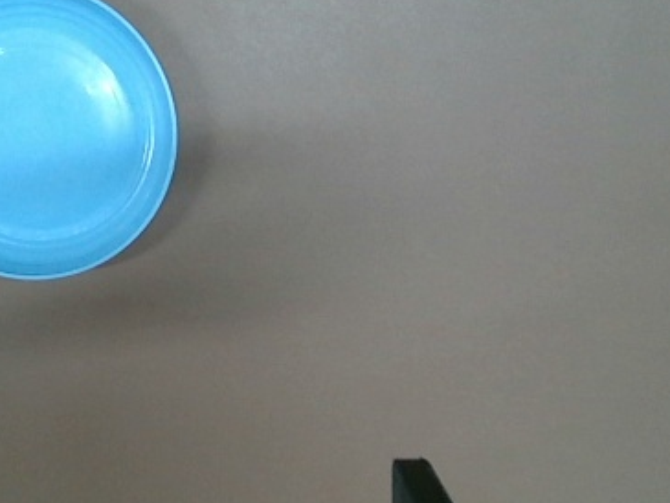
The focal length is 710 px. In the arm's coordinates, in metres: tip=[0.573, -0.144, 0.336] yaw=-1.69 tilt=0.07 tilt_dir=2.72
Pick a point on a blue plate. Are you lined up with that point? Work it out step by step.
Blue plate: pixel (26, 127)
Spot straight below the gripper: (220, 211)
Error right in the picture ≈ -0.130 m
Error up in the picture ≈ 0.060 m
Picture right, in the arm's axes = (cos(yaw), sin(yaw)) = (cos(-1.69), sin(-1.69)) = (-0.119, -0.993)
Picture up, in the arm's axes = (-sin(yaw), cos(yaw)) = (0.993, -0.119)
Move = error right × picture right + error up × picture up = -0.130 × (-0.119, -0.993) + 0.060 × (0.993, -0.119) = (0.075, 0.122) m
Goal = tip + move = (0.573, -0.144) + (0.075, 0.122) = (0.648, -0.022) m
Length of the move = √(0.075² + 0.122²) = 0.143 m
Lined up (within 0.02 m)? 0.143 ≥ 0.02, so no
